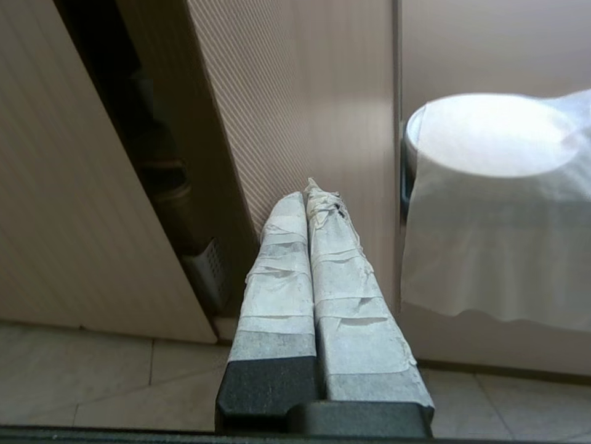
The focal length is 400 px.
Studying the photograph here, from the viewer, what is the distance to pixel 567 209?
56.0 centimetres

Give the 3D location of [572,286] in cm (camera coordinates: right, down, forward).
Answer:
(42.9, 10.0, 63.3)

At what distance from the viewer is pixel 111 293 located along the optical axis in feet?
2.963

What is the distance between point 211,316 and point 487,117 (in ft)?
2.285

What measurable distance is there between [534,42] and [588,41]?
0.084 metres

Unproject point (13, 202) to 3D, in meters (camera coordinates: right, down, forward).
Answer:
(-0.565, -0.039, 0.756)

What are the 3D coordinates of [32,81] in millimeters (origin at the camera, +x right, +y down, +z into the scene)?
(-393, -210, 565)

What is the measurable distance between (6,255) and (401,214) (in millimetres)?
893

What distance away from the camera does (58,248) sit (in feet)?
2.724

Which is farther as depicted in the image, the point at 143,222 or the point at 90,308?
the point at 90,308

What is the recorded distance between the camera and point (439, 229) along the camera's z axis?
2.032ft

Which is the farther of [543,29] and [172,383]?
[172,383]

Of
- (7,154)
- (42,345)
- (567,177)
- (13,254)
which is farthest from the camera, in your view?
(42,345)

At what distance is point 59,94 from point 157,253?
33.3cm

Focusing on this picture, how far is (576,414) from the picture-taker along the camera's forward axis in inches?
30.26

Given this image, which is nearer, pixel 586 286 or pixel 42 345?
pixel 586 286

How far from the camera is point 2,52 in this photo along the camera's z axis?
1.775 ft

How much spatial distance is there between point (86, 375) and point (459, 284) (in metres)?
0.930

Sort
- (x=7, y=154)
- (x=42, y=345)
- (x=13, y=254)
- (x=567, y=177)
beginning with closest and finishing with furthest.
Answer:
1. (x=567, y=177)
2. (x=7, y=154)
3. (x=13, y=254)
4. (x=42, y=345)

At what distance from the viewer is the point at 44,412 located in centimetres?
93.2

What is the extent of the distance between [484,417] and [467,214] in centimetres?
45.3

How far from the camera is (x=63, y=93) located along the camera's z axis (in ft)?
1.861

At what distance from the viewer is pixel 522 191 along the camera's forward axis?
0.564m
